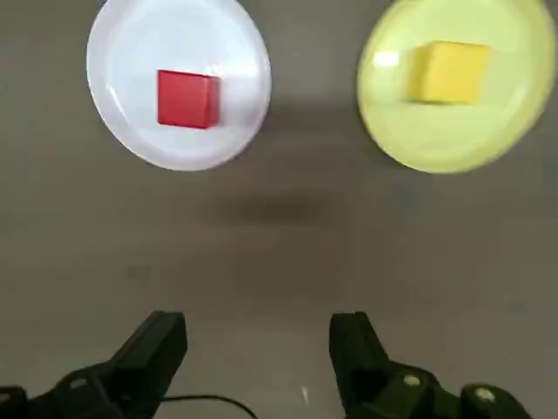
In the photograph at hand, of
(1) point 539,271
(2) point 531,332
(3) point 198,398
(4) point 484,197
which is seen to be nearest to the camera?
(4) point 484,197

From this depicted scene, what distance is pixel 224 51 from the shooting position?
337 millimetres

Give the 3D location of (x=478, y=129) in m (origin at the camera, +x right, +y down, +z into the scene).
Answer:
(0.208, -0.088, 0.354)

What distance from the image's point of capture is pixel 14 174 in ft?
1.293

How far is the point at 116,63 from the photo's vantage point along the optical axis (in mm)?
344

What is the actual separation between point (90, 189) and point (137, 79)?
0.144 m

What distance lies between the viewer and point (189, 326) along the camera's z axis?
1.519 ft

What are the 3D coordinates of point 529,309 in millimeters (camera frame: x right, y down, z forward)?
(323, 126, 436)

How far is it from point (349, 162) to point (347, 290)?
166mm

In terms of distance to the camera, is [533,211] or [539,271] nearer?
[533,211]

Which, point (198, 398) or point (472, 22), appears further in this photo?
point (198, 398)

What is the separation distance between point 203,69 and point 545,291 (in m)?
0.490

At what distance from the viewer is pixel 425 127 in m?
0.356

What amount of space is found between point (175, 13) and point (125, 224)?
0.795ft

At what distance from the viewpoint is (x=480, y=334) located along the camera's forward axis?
452 millimetres

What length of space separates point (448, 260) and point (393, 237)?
7.7 centimetres

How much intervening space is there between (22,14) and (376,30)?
35.0 cm

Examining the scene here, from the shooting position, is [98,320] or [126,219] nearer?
[126,219]

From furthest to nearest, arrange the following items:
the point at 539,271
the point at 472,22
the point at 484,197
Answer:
the point at 539,271
the point at 484,197
the point at 472,22

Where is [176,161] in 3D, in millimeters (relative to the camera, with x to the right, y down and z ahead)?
(-116, -58, 373)

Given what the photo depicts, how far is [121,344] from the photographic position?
478 millimetres

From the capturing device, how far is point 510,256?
16.14 inches

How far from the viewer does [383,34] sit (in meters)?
0.323
